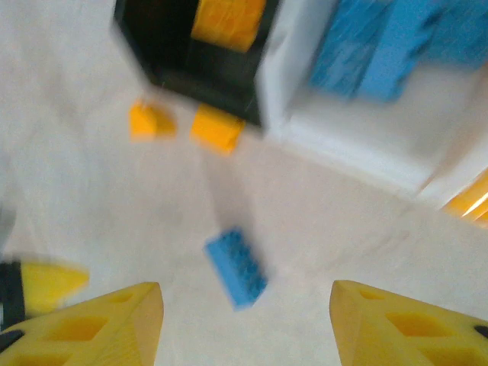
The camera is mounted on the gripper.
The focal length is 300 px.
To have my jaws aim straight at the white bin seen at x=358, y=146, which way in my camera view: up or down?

Up.

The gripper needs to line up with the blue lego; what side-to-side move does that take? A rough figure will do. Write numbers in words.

Left: five millimetres.

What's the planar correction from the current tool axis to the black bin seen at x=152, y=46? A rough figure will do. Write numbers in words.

Left: seventy-three millimetres and up: sixty-six millimetres.

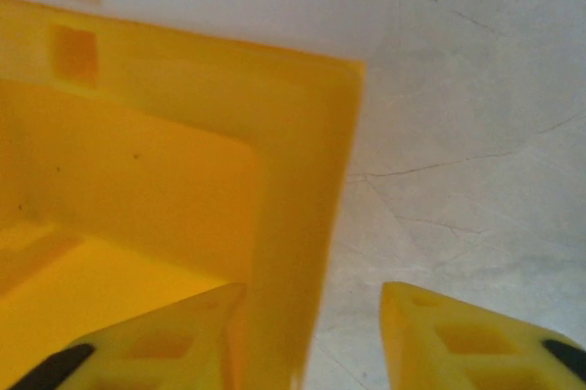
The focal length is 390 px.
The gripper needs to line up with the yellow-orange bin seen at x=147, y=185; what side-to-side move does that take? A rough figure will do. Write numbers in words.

Left: sixty-one millimetres.

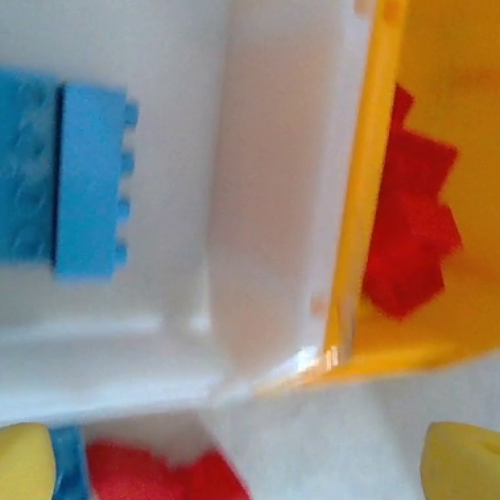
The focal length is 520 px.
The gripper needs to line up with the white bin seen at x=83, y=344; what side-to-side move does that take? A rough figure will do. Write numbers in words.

Left: sixty millimetres.

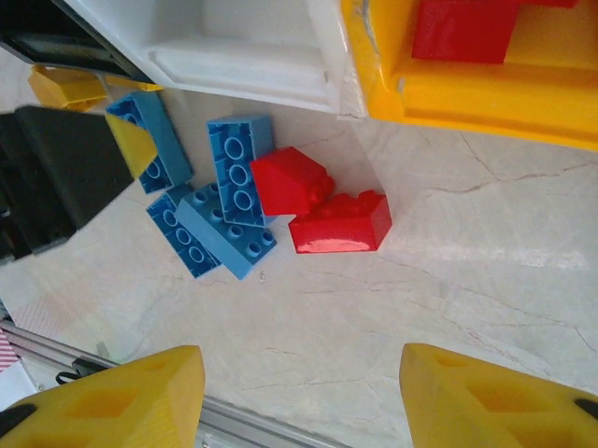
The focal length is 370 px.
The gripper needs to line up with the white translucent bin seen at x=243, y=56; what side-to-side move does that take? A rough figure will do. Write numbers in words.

Left: twenty-five millimetres.

